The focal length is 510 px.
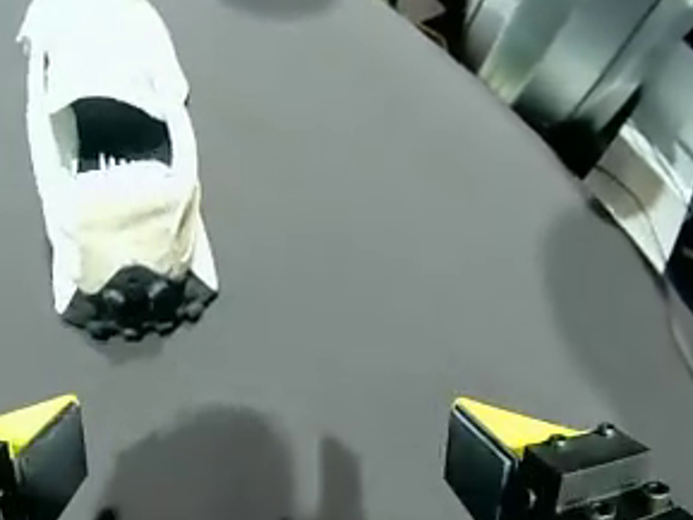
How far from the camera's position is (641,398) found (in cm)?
33.9

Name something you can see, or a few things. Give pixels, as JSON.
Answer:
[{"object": "shoe", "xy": [111, 144]}]

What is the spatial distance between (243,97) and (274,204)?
3.81 inches

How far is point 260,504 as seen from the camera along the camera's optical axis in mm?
241

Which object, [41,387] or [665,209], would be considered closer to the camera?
[41,387]

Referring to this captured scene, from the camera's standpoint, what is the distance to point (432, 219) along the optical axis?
13.99 inches

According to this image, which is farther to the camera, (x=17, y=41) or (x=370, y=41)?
(x=370, y=41)

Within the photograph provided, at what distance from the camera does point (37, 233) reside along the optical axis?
26.7cm

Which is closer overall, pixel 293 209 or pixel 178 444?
pixel 178 444

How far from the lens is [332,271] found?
315mm

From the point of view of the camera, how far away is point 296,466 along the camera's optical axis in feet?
0.839

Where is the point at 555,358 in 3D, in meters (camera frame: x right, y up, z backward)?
(0.148, -0.070, -0.333)

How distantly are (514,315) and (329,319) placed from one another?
0.434ft

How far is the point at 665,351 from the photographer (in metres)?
0.368

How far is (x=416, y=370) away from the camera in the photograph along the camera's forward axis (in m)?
0.301

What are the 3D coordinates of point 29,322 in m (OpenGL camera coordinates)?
(-0.175, -0.038, -0.244)

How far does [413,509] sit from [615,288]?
0.246m

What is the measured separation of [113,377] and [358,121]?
254 millimetres
